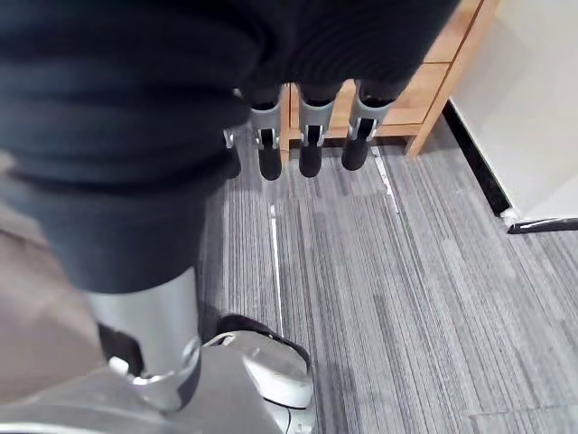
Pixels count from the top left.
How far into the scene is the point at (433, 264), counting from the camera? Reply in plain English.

The distance from the camera to the point at (433, 264) is 67.0 centimeters.

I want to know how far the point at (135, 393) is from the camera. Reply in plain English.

From where the picture was taken, the point at (135, 393) is about 9.9 centimeters away.

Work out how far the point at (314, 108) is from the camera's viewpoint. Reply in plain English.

The camera sees the point at (314, 108) at a depth of 14.0 centimeters.

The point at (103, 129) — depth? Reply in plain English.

The point at (103, 129) appears at a camera distance of 4.4 centimeters.

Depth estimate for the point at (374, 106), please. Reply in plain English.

The estimated depth of the point at (374, 106) from the camera is 12.3 centimeters.

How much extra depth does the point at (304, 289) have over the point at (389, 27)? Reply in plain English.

The point at (304, 289) sits deeper in the scene than the point at (389, 27), by 57.1 centimeters.

